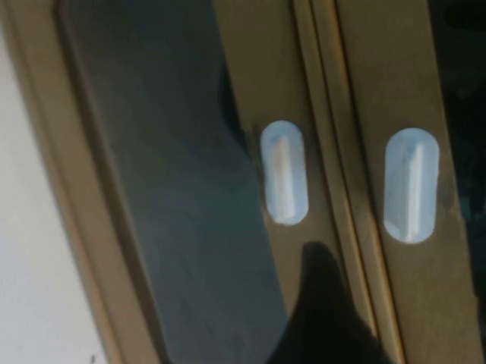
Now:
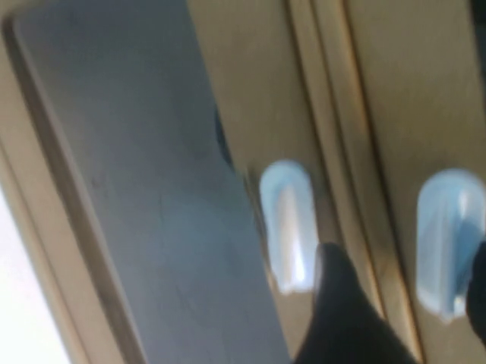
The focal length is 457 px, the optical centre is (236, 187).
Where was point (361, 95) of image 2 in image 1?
[343, 65]
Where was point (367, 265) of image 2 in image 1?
[344, 203]
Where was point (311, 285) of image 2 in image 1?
[299, 221]
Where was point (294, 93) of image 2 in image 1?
[291, 62]
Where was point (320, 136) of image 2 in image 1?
[310, 97]
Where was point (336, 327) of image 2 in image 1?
on the gripper
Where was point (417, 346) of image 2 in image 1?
[384, 272]
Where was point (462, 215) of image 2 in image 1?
[418, 161]
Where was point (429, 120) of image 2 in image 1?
[395, 85]
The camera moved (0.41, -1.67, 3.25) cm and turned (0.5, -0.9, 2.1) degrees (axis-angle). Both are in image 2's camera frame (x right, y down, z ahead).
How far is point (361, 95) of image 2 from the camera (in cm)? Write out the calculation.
Same point in image 1: (343, 65)
Lens distortion: small
Corrected for the turn = (343, 65) rotated by (-0.5, 0.9, -2.1) degrees = (346, 65)
Shift in y = 65 - 95 = -30 px
Pixels from centre = 65 - 187 = -122 px
Depth = (focal length × move down - pixels from centre × move ahead) / shift = (457 × (-1.67) - (-122) × 3.25) / (-30) = (-763.19 - (-396.5)) / (-30) = -366.69 / (-30) = 12.2 cm
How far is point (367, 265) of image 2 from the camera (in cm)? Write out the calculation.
Same point in image 1: (344, 203)
Lens distortion: small
Corrected for the turn = (344, 203) rotated by (-0.5, 0.9, -2.1) degrees = (352, 203)
Shift in y = 203 - 265 = -62 px
Pixels from centre = 203 - 187 = 16 px
Depth = (focal length × move down - pixels from centre × move ahead) / shift = (457 × (-1.67) - 16 × 3.25) / (-62) = (-763.19 - 52) / (-62) = -815.19 / (-62) = 13.1 cm
